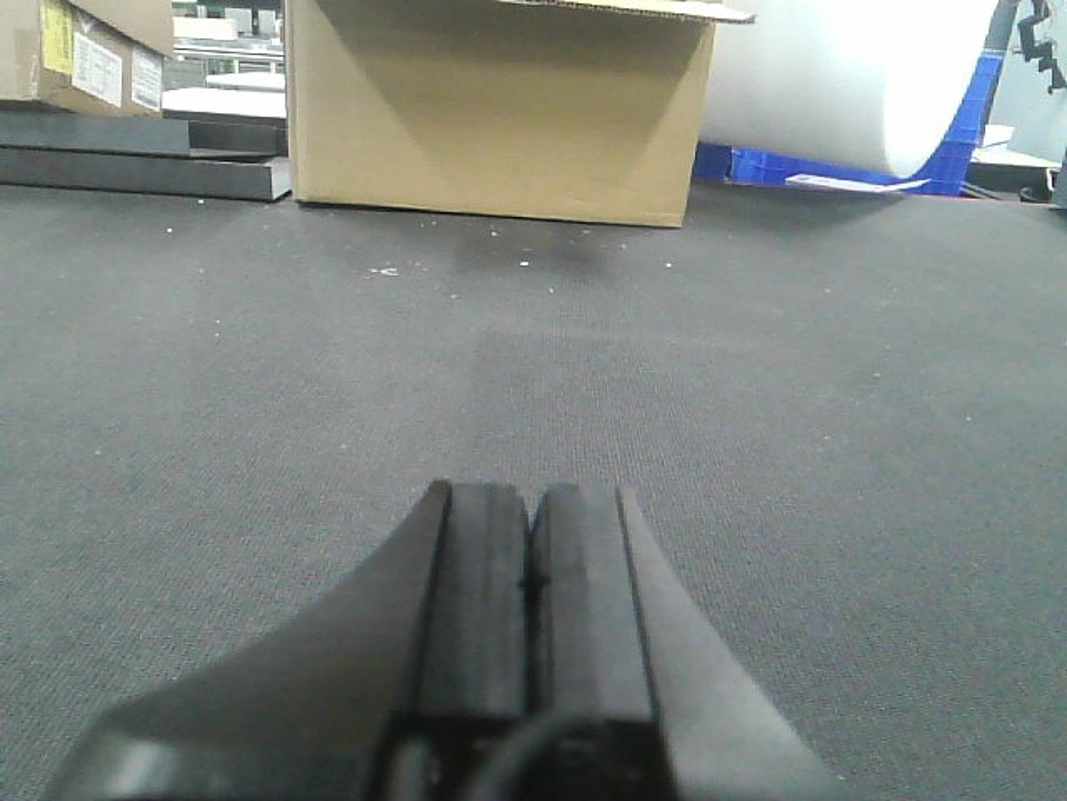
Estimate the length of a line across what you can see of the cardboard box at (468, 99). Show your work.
Physical size: about 43.2 cm
Opposite edges: (289, 88), (700, 115)
Size in the image = sqrt((700 - 289)^2 + (115 - 88)^2) = 412 px
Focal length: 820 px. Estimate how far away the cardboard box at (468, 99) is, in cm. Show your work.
Distance = focal length * physical size / size in the image = 820 * 43.2 / 412 = 86.0 cm
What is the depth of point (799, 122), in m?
1.054
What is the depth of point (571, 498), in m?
0.107
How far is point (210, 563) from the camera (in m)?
0.329
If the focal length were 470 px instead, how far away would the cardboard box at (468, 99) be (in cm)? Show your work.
Distance = focal length * physical size / size in the image = 470 * 43.2 / 412 = 49.3 cm
